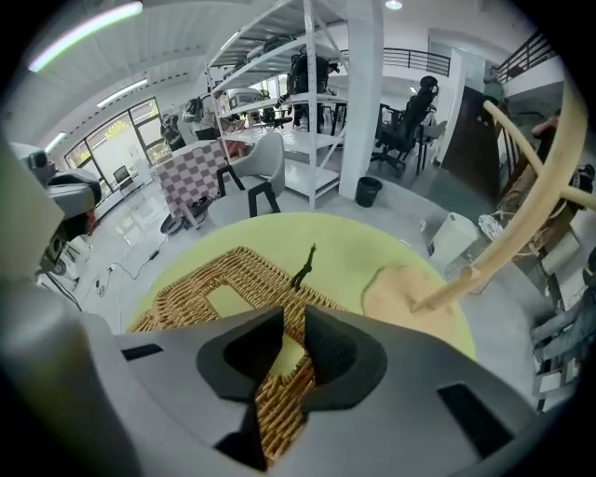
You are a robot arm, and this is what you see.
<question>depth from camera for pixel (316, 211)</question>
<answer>about 1.46 metres</answer>
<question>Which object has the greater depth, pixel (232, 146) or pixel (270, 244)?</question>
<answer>pixel (232, 146)</answer>
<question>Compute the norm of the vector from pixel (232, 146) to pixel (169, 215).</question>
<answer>about 1.81 metres</answer>
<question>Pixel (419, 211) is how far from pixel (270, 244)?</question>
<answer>about 1.61 metres</answer>
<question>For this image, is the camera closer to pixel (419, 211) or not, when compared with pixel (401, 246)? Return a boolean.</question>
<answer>false</answer>
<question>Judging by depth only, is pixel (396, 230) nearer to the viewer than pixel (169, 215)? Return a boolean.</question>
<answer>true</answer>
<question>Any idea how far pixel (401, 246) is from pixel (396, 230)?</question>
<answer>about 1.24 metres</answer>
